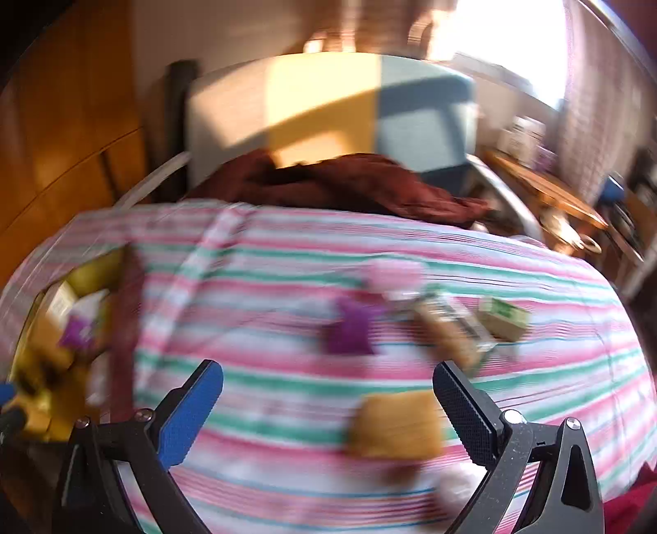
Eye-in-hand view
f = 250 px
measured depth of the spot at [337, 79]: 25.2 inches
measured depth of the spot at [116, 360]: 6.6 inches
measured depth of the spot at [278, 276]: 11.9 inches
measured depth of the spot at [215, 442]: 6.6 inches
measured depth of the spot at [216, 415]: 7.3 inches
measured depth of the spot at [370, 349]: 9.0 inches
